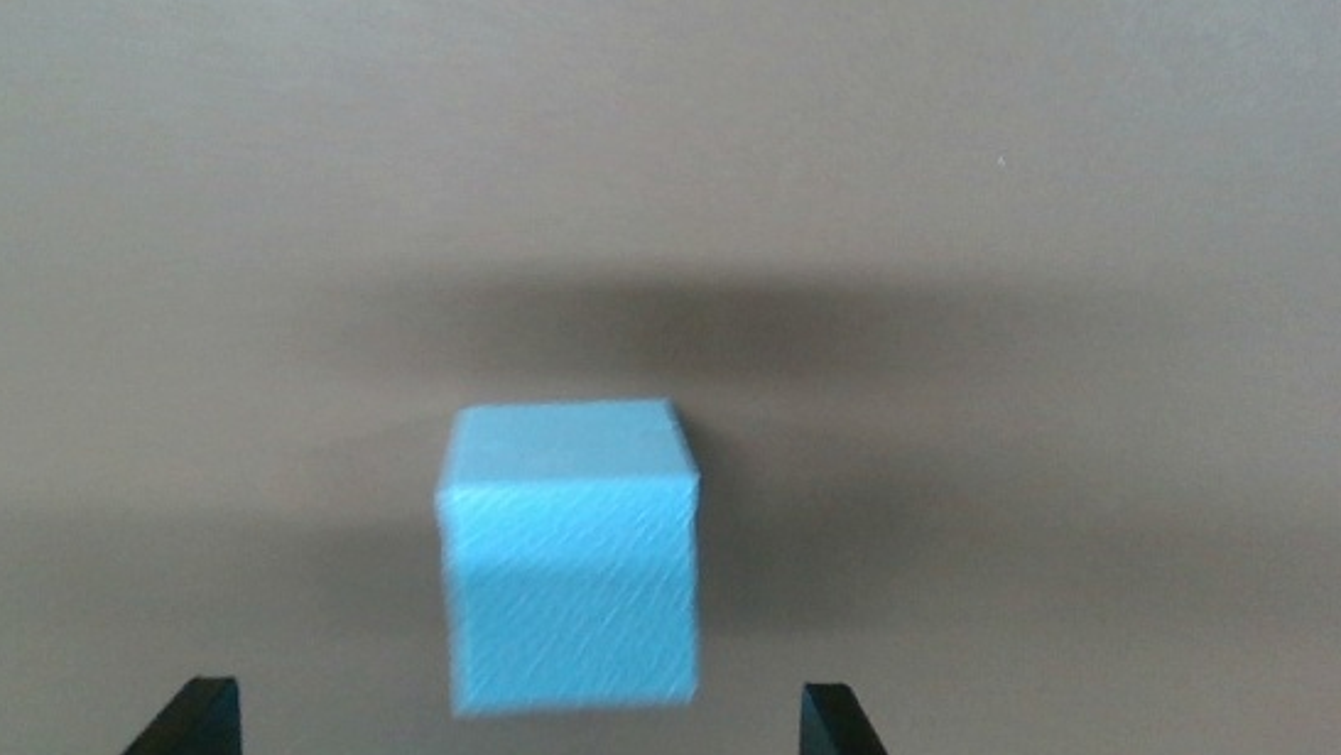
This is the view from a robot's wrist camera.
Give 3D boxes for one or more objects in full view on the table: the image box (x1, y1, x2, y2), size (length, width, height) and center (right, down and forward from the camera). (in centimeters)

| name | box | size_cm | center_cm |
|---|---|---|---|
| blue cube | [436, 400, 699, 713] | [5.9, 5.6, 8.2] | [-2.8, 3.9, 25.9] |

